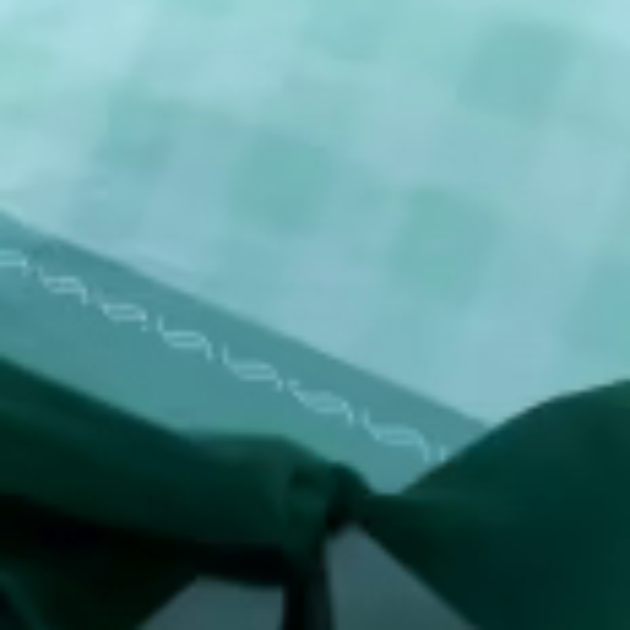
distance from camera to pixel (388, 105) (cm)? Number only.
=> 52.0
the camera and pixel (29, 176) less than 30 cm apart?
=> Nope.
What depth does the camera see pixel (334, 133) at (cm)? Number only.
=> 52.5
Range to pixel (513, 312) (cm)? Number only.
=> 49.1
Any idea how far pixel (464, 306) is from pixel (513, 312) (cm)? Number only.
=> 1.9
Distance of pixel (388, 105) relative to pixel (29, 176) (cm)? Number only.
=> 16.2
